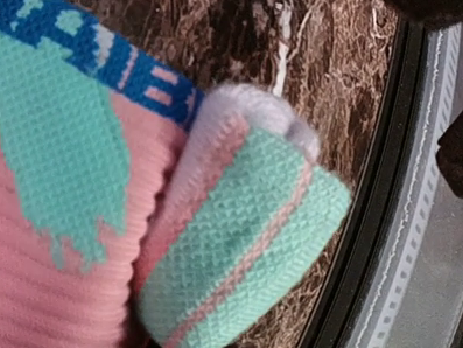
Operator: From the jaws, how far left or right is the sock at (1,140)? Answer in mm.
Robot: Left: 31 mm.
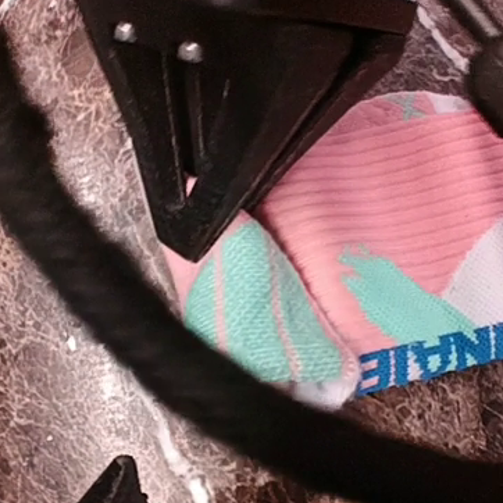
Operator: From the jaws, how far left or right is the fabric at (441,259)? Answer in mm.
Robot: Right: 54 mm.
